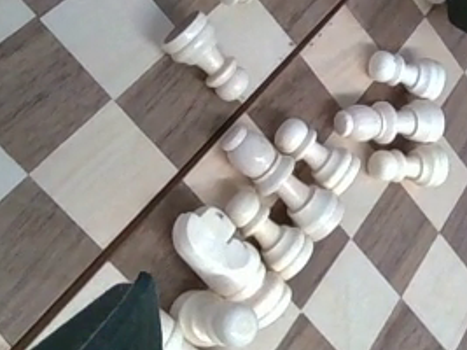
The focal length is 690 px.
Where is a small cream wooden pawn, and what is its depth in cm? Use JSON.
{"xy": [315, 210], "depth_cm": 20.8}
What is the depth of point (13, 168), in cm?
17.3
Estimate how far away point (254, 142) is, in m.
0.203
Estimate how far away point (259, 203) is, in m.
0.202
